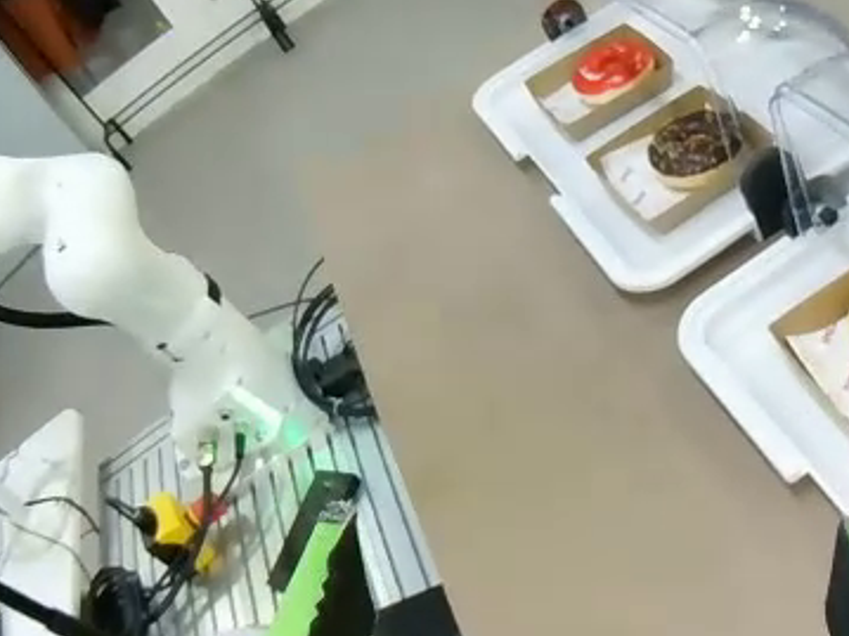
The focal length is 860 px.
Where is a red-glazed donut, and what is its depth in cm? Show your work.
Position in the image: (608, 69)
Edge pixels: (572, 83), (650, 50)
Size in pixels = sqrt((650 - 572)^2 + (83 - 50)^2) = 85 px
Physical size ≈ 9.4 cm
Depth = focal length * physical size / size in pixels = 860 * 9.4 / 85 = 95.1 cm
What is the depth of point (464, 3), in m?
3.322
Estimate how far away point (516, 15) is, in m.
3.081
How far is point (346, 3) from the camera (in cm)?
392.2
